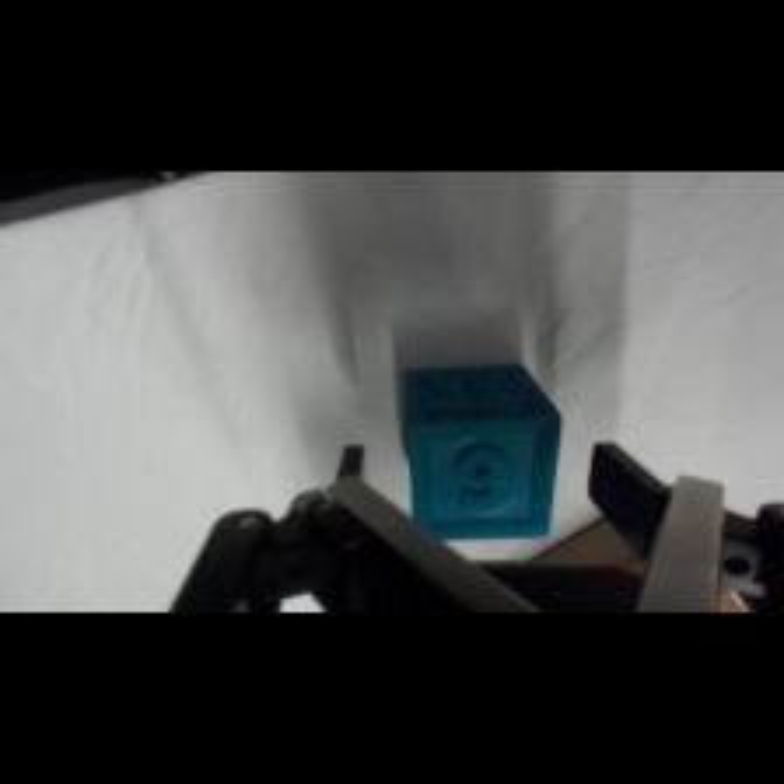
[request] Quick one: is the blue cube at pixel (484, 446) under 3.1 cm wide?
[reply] No
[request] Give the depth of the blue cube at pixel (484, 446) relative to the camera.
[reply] The camera is 159 mm from the blue cube at pixel (484, 446).
